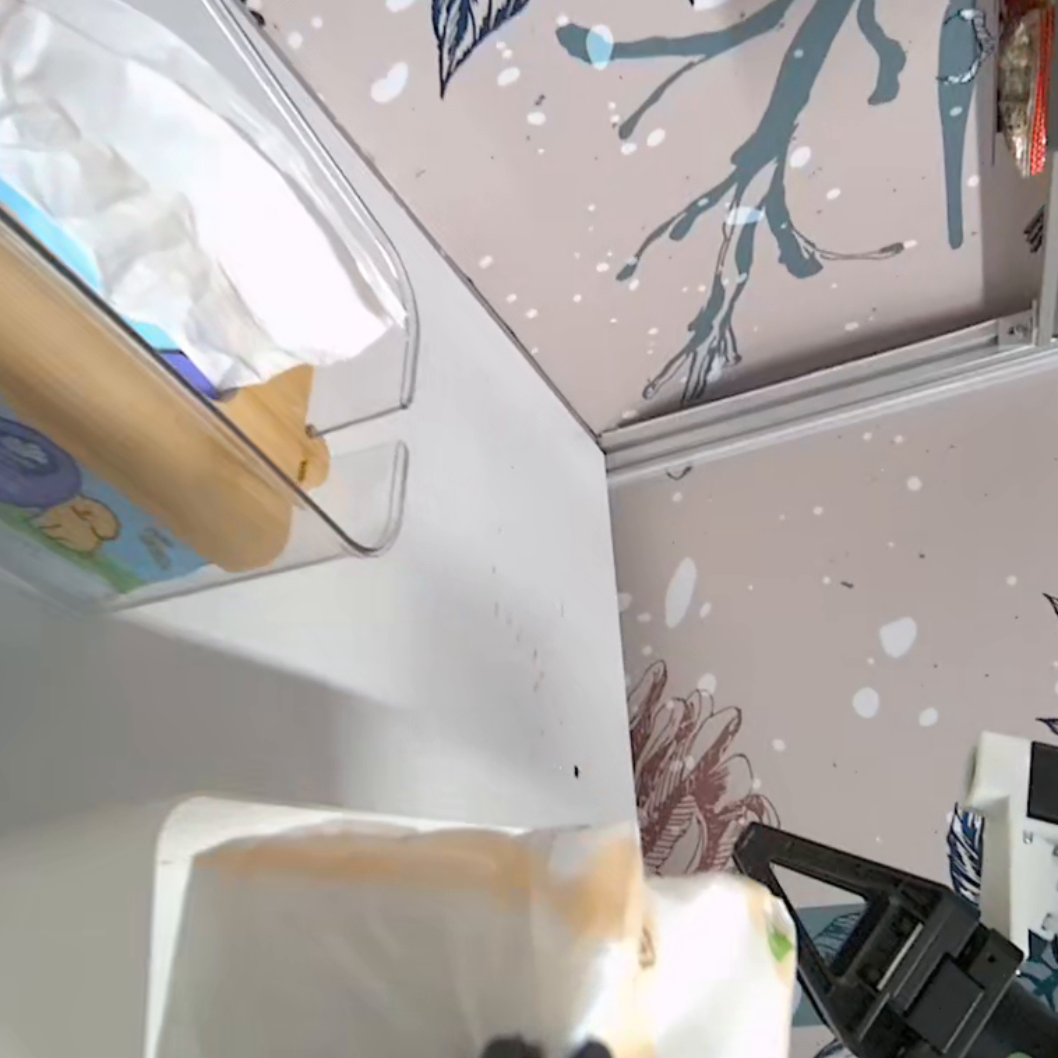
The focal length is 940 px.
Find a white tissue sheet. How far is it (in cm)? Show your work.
Location: (88, 103)
Edge pixels: (88, 253), (239, 94)
Size in the image = √((239 − 88)² + (253 − 94)²) = 219 px
Real size ≈ 5.6 cm
Depth = focal length × real size ÷ size in the image = 940 × 5.6 ÷ 219 = 24.0 cm
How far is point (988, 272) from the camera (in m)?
0.822
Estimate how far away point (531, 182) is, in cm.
68.1
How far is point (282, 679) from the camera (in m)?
0.398
